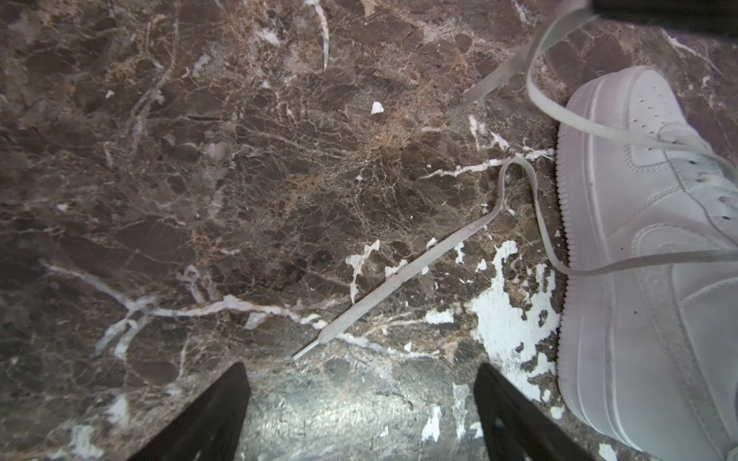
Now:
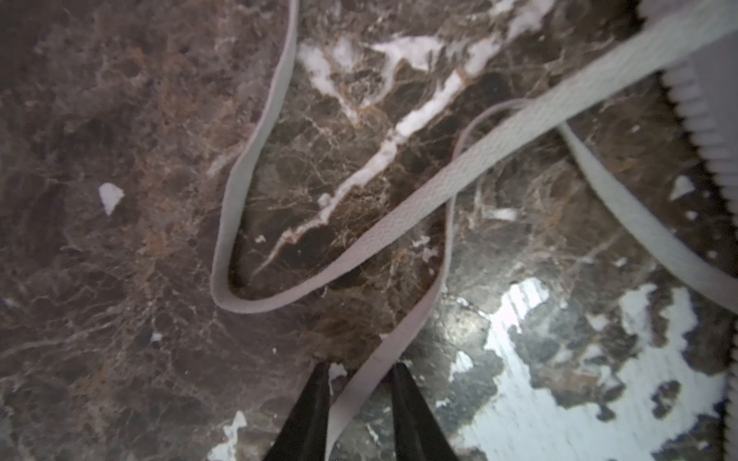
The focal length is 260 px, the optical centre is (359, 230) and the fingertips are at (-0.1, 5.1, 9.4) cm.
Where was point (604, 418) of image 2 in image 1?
[523, 318]
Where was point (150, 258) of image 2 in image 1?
[378, 142]
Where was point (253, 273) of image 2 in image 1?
[419, 177]
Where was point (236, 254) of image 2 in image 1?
[417, 166]
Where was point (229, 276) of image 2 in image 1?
[409, 172]
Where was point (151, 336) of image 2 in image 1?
[356, 176]
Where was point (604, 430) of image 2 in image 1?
[522, 324]
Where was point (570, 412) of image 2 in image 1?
[513, 309]
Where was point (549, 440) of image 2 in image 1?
[503, 321]
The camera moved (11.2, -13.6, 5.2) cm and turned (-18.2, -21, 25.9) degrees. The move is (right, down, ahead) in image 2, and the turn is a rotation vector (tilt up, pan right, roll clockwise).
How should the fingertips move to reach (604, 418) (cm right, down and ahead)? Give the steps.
Match in image 1: (523, 318)
Lens distortion: small
Corrected for the turn = (523, 318) rotated by (18.2, 21, -25.9) degrees = (715, 113)
Disparity in y = 113 − 418 = -305 px
Pixels from centre = 113 − 230 = -117 px
Depth = (focal length × move down − pixels from centre × move ahead) ÷ disparity = (260 × (-13.6) − (-117) × 5.2) ÷ (-305) = (-3536 − (-608.4)) ÷ (-305) = -2927.6 ÷ (-305) = 9.6 cm
Right of the camera ≈ 9.1 cm
Down from the camera ≈ 6.5 cm
From the fingertips = (right, down, depth) − fingertips = (9.1, 6.5, 9.6) − (-0.1, 5.1, 9.4) = (9.2, 1.4, 0.2) cm
Would the fingertips close on that exact spot? no
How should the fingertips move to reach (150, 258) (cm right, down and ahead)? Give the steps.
Match in image 1: (378, 142)
Lens distortion: small
Corrected for the turn = (378, 142) rotated by (18.2, 21, -25.9) degrees = (416, 1)
Disparity in x = 416 − 150 = 266 px
Pixels from centre = 416 − 359 = 57 px
Depth = (focal length × move right − pixels from centre × move ahead) ÷ disparity = (260 × 11.2 − 57 × 5.2) ÷ 266 = (2912 − 296.4) ÷ 266 = 2615.6 ÷ 266 = 9.8 cm
Right of the camera = (x − centre x) × depth ÷ focal length = (150 − 359) × 9.8 ÷ 260 = -7.9 cm
Down from the camera = (y − centre y) × depth ÷ focal length = (258 − 230) × 9.8 ÷ 260 = 1.1 cm
From the fingertips = (right, down, depth) − fingertips = (-7.9, 1.1, 9.8) − (-0.1, 5.1, 9.4) = (-7.8, -4.0, 0.4) cm
Would the fingertips close on that exact spot? no
